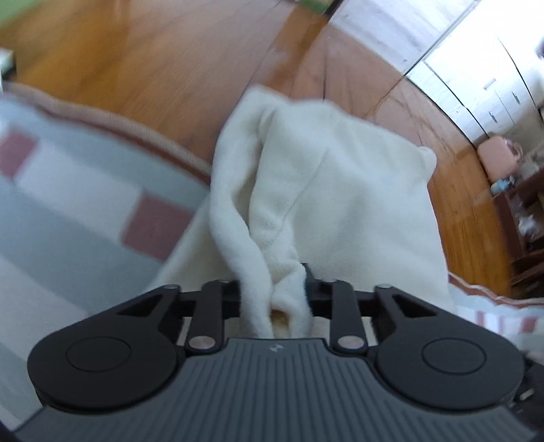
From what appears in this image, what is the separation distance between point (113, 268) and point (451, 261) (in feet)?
1.667

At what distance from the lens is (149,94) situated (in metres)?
0.269

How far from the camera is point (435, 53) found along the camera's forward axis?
743 mm

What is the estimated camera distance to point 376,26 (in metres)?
0.731

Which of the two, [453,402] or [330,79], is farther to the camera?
[330,79]

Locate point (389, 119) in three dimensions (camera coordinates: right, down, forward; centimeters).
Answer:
(29.0, -25.7, 54.9)

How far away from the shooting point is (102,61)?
25.7 centimetres

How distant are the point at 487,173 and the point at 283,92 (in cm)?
128.5

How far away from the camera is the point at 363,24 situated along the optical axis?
0.744m

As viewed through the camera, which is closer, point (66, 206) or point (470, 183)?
point (66, 206)

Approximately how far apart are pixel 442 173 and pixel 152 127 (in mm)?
672

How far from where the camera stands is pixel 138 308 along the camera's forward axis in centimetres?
8.0

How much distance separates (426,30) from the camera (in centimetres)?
66.9

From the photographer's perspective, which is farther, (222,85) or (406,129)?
(406,129)

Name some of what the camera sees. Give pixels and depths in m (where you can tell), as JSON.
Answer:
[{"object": "striped rug", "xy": [68, 190], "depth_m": 0.171}, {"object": "white fleece garment", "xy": [340, 190]}]

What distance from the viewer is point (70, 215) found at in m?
0.164

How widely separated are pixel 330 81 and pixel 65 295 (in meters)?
0.613

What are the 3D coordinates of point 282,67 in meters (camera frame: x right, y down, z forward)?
(0.015, -0.313, 0.444)
